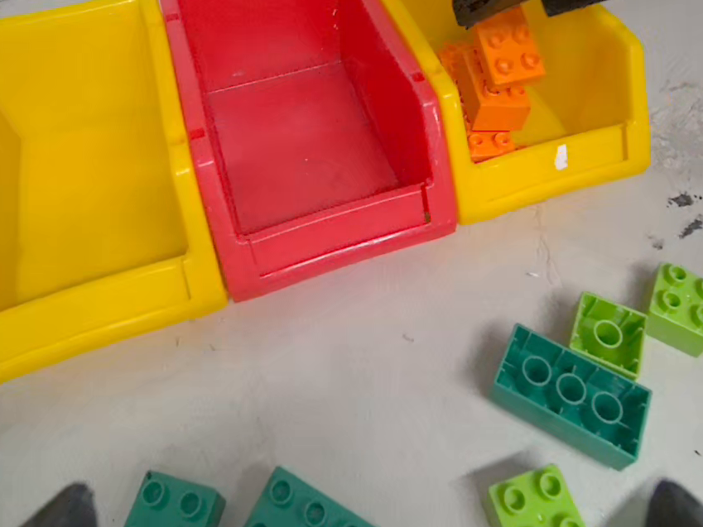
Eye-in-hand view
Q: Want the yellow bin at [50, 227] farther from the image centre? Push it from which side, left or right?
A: right
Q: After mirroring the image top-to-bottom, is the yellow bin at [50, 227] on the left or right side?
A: left
